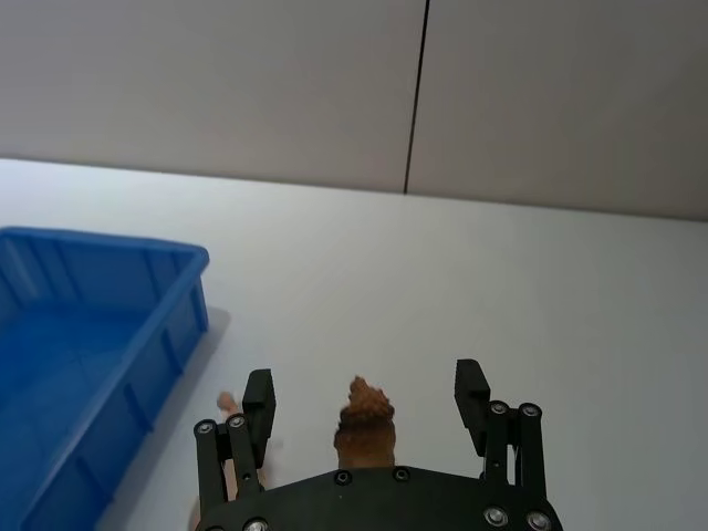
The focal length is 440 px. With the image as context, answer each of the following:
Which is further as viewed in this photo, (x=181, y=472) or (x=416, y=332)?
(x=416, y=332)

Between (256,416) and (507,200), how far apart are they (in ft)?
1.610

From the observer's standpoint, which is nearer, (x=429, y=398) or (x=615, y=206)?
(x=429, y=398)

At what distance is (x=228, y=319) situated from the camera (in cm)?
37.9

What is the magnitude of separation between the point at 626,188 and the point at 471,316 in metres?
0.301

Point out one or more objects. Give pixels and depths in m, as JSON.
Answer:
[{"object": "pig", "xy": [227, 399], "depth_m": 0.256}]

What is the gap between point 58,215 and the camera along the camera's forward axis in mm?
501

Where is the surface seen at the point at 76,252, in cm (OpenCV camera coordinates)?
(-22.0, -1.1, 34.6)

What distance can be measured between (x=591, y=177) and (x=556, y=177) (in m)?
0.040

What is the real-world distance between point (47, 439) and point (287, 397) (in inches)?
6.09

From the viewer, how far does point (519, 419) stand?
0.484ft

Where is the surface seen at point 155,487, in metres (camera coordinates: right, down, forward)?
(-0.119, 0.134, 0.260)

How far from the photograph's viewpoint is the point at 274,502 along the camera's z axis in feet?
0.347

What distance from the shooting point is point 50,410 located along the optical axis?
29.3 cm

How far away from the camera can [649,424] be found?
0.309 meters

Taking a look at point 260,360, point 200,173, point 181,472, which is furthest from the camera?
point 200,173

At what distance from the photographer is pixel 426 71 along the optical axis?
483mm

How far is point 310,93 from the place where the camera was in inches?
20.23
